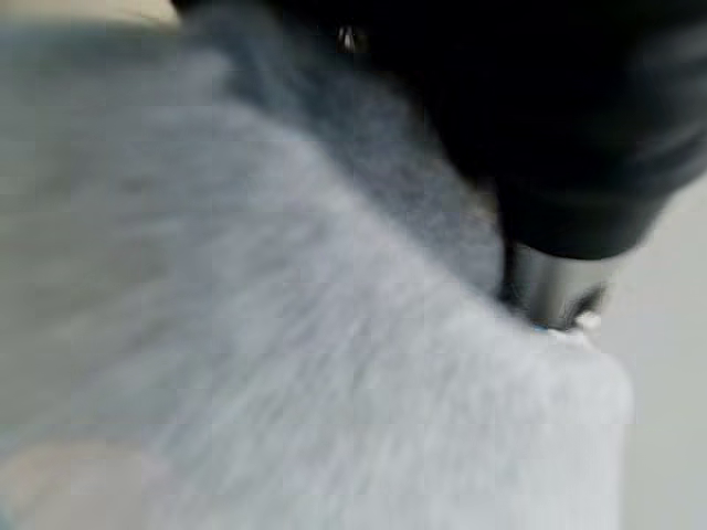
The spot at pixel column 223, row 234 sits 0.064 metres from the camera.
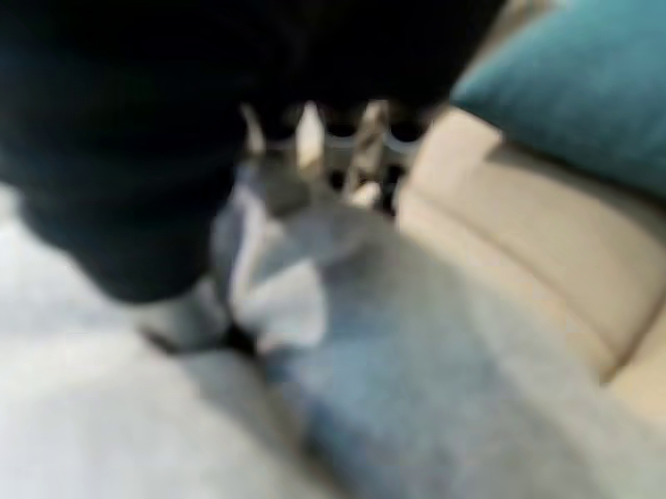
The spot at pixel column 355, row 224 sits 0.108 metres from the camera.
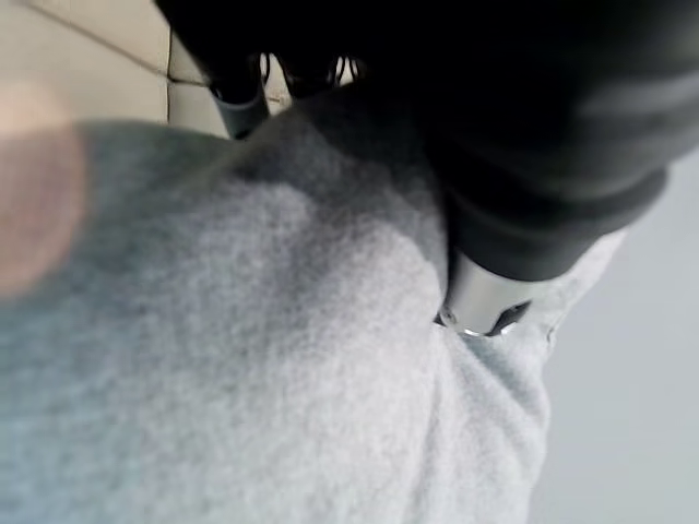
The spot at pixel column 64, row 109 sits 0.228 metres from the camera.
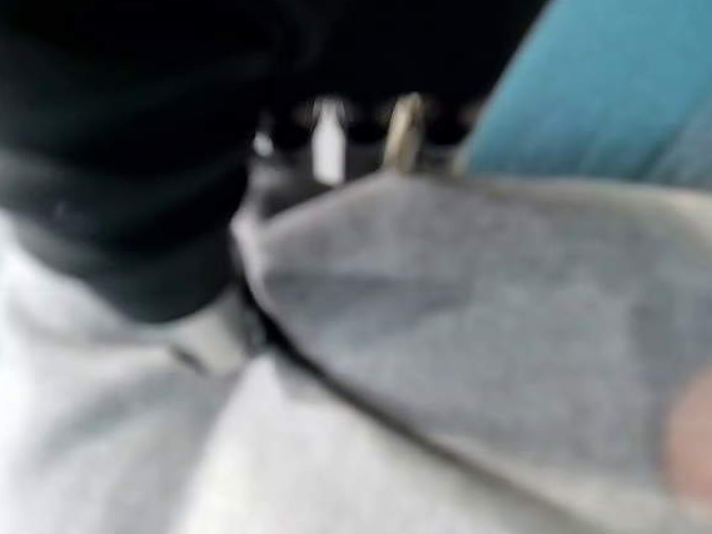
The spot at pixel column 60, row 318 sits 0.103 metres from the camera.
